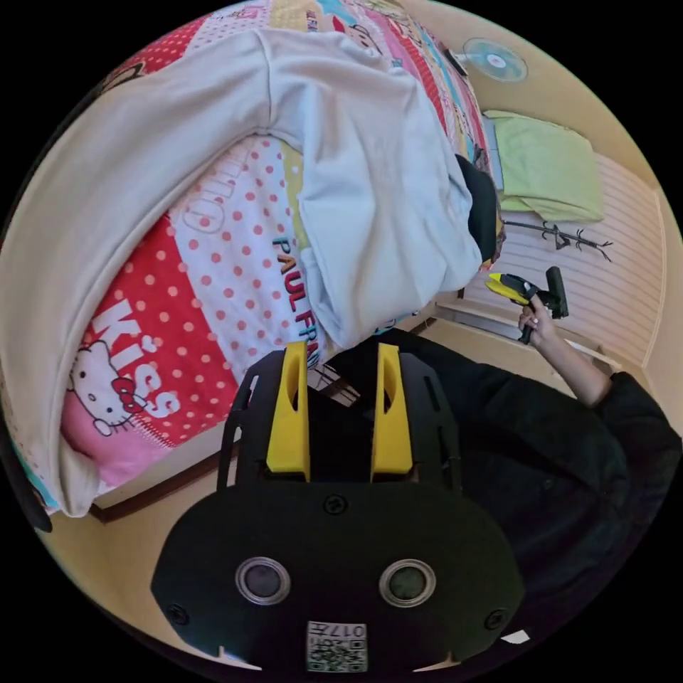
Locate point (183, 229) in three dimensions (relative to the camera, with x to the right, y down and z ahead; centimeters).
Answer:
(-12.9, -9.5, 11.1)

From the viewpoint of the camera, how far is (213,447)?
0.823 m

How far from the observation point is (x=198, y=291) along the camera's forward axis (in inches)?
5.35

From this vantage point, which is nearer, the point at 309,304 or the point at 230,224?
the point at 230,224

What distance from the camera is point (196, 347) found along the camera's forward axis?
0.479 ft

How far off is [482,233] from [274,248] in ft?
2.019

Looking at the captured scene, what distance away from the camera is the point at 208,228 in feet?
0.408

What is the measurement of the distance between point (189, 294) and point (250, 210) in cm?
9.0

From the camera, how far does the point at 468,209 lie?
0.414m

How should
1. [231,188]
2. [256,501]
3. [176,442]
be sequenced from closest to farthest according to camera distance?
[256,501] → [231,188] → [176,442]

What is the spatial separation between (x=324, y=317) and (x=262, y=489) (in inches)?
7.57

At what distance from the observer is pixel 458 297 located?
259.8 centimetres

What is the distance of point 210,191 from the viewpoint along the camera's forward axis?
0.370 feet

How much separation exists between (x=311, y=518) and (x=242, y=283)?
0.178 meters

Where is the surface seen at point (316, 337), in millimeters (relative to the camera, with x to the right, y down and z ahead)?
(-34, -13, 232)

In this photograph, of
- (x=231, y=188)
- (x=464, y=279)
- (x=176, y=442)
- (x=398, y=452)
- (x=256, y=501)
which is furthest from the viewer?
(x=464, y=279)

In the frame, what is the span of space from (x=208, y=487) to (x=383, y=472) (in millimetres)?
1175

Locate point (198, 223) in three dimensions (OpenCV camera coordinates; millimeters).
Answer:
(-119, -101, 118)

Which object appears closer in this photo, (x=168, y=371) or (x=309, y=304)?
(x=168, y=371)

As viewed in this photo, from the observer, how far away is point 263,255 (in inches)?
6.50

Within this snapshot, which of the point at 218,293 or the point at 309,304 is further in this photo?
the point at 309,304

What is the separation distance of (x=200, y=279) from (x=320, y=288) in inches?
4.73

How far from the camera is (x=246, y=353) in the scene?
0.183 m
